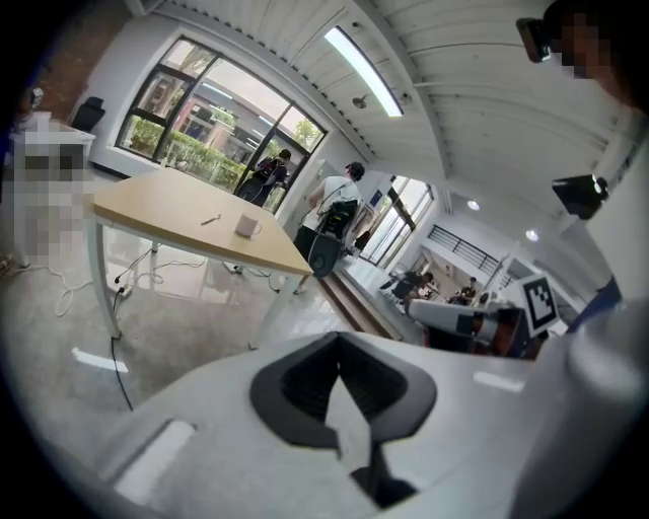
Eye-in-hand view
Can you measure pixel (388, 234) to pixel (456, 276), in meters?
Around 3.893 meters
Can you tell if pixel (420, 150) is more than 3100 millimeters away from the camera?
No
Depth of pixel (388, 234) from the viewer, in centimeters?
Around 560.8 centimeters
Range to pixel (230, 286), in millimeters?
Around 1238 millimeters
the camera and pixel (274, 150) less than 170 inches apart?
Yes
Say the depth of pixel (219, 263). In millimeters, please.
Around 1388 millimeters
